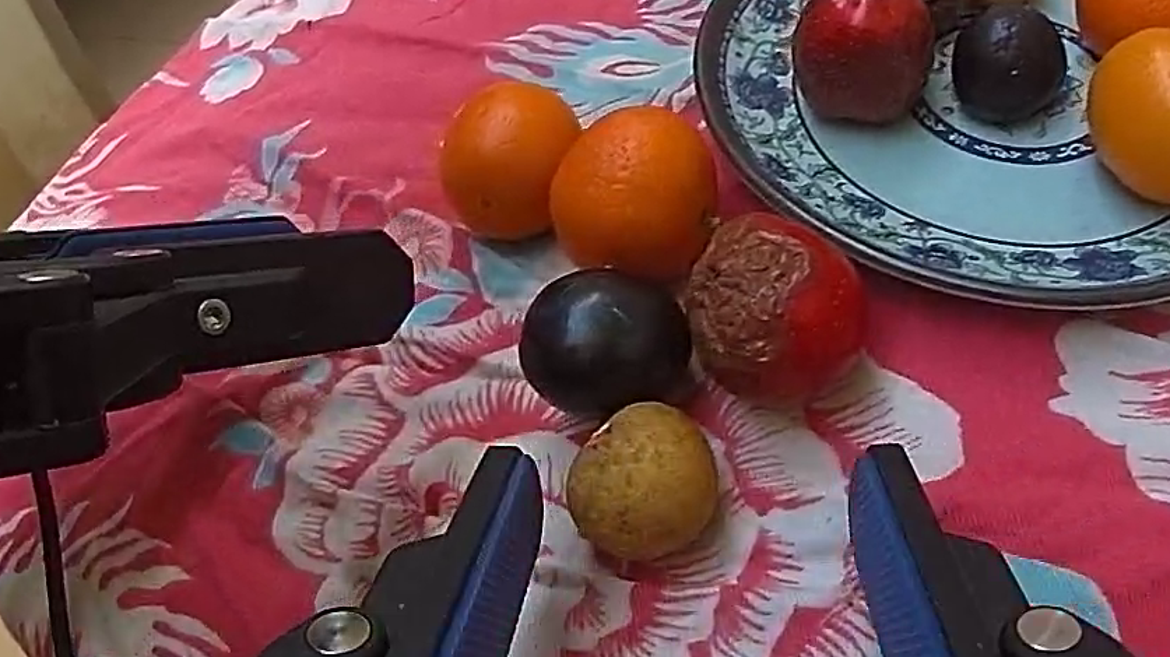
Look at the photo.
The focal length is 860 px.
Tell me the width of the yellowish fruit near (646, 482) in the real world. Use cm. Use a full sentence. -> In reality, the yellowish fruit near (646, 482) is 2.4 cm wide.
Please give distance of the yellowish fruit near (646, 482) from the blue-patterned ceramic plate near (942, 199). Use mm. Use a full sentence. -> A straight line from the yellowish fruit near (646, 482) to the blue-patterned ceramic plate near (942, 199) would be 87 mm long.
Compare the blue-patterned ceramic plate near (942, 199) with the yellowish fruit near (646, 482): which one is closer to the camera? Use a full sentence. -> Between the yellowish fruit near (646, 482) and the blue-patterned ceramic plate near (942, 199), the nearer to the camera turns out to be the yellowish fruit.
